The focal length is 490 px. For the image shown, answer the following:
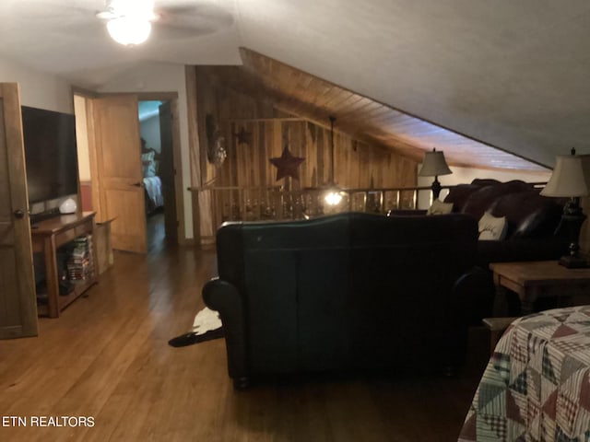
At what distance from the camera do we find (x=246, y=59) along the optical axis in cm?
575

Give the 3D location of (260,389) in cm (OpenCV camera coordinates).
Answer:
(-19, 93, 269)

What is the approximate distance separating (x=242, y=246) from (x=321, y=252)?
0.39 m

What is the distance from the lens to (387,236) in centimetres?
246

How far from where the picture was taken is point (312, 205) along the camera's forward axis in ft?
21.5

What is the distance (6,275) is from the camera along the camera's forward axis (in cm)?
334

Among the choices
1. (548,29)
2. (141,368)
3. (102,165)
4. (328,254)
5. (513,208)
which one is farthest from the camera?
(102,165)

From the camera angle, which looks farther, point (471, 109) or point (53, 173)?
point (53, 173)

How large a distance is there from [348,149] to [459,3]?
6.66 meters

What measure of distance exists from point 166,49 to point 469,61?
12.0ft

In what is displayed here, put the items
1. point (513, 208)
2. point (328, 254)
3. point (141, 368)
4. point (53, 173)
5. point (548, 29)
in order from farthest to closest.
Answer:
point (53, 173) > point (513, 208) > point (141, 368) > point (328, 254) > point (548, 29)

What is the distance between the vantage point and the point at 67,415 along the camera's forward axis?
8.04ft

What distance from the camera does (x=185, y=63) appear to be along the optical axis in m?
6.28

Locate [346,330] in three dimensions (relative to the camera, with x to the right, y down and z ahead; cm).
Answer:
(27, 57, 255)

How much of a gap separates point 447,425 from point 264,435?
2.85ft

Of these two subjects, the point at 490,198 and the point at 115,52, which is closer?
the point at 490,198

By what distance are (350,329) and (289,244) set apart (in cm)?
56

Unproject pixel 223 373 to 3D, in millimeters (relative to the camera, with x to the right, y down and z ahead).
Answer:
(-422, 901, 2879)

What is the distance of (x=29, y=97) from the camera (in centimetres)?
461

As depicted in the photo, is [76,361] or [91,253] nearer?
[76,361]

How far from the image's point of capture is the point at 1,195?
3.24 metres

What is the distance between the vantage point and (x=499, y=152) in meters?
4.84

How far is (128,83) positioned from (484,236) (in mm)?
4889
